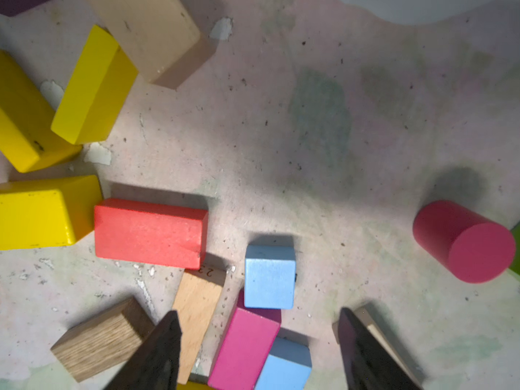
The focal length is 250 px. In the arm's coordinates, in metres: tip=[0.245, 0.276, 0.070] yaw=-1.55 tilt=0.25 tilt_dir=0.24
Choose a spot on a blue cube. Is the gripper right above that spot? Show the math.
Blue cube: pixel (270, 262)
Spot straight below the gripper: (259, 259)
Offset right in the image ≈ 0.007 m
Offset up in the image ≈ -0.001 m
Image right, in the arm's axes = (cos(yaw), sin(yaw)) = (cos(-1.55), sin(-1.55)) = (0.021, -1.000)
Image up, in the arm's axes = (-sin(yaw), cos(yaw)) = (1.000, 0.021)
Move = offset right × image right + offset up × image up = 0.007 × (0.021, -1.000) + (-0.001) × (1.000, 0.021) = (-0.001, -0.007) m
Goal = tip + move = (0.245, 0.276) + (-0.001, -0.007) = (0.244, 0.269) m
Distance to move = √((-0.001)² + (-0.007)²) = 0.007 m
Lined up (within 0.02 m)? 0.007 < 0.02, so yes
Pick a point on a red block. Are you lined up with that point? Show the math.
Red block: pixel (141, 232)
Spot straight below the gripper: (259, 259)
Offset right in the image ≈ -0.064 m
Offset up in the image ≈ 0.014 m
Image right, in the arm's axes = (cos(yaw), sin(yaw)) = (cos(-1.55), sin(-1.55)) = (0.021, -1.000)
Image up, in the arm's axes = (-sin(yaw), cos(yaw)) = (1.000, 0.021)
Move = offset right × image right + offset up × image up = -0.064 × (0.021, -1.000) + 0.014 × (1.000, 0.021) = (0.013, 0.064) m
Goal = tip + move = (0.245, 0.276) + (0.013, 0.064) = (0.258, 0.340) m
Distance to move = √(0.013² + 0.064²) = 0.065 m
Lined up (within 0.02 m)? 0.065 ≥ 0.02, so no
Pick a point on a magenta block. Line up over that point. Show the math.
Magenta block: pixel (253, 325)
Spot straight below the gripper: (259, 259)
Offset right in the image ≈ -0.003 m
Offset up in the image ≈ -0.040 m
Image right, in the arm's axes = (cos(yaw), sin(yaw)) = (cos(-1.55), sin(-1.55)) = (0.021, -1.000)
Image up, in the arm's axes = (-sin(yaw), cos(yaw)) = (1.000, 0.021)
Move = offset right × image right + offset up × image up = -0.003 × (0.021, -1.000) + (-0.040) × (1.000, 0.021) = (-0.040, 0.002) m
Goal = tip + move = (0.245, 0.276) + (-0.040, 0.002) = (0.205, 0.278) m
Distance to move = √((-0.040)² + 0.002²) = 0.040 m
Already lined up (within 0.02 m)? 0.040 ≥ 0.02, so no
